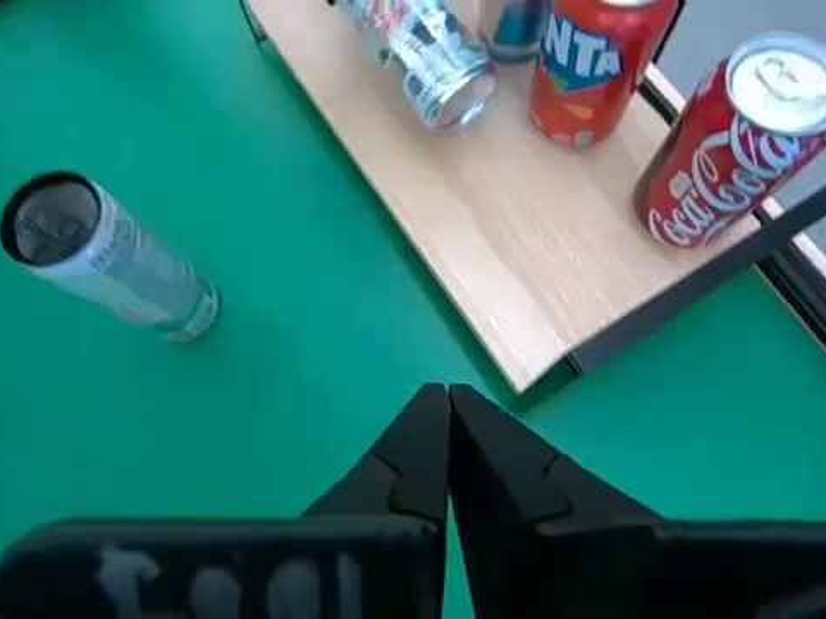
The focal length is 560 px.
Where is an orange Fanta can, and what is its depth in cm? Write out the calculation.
Pixel: (592, 62)
Endpoints: (538, 58), (641, 77)
Apparent size = √((641 − 538)² + (77 − 58)²) = 105 px
True size ≈ 6.0 cm
Depth = focal length × true size / apparent size = 560 × 6.0 / 105 = 32.0 cm
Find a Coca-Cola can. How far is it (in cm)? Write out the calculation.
Pixel: (733, 140)
Endpoints: (694, 94), (784, 184)
Apparent size = √((784 − 694)² + (184 − 94)²) = 127 px
True size ≈ 6.3 cm
Depth = focal length × true size / apparent size = 560 × 6.3 / 127 = 27.8 cm
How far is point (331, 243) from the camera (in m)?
0.435
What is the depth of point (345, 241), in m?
0.434
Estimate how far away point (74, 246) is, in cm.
27.7
